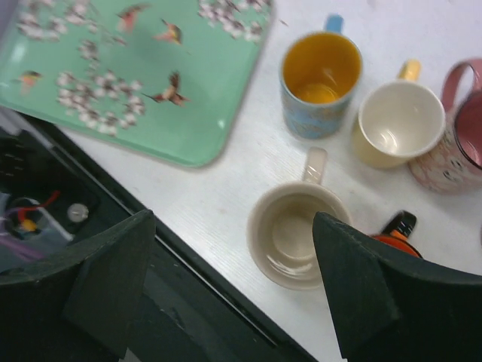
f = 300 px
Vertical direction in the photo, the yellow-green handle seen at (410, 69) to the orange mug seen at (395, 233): down.
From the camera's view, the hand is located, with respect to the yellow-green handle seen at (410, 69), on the left.
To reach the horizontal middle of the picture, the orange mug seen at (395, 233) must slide left.
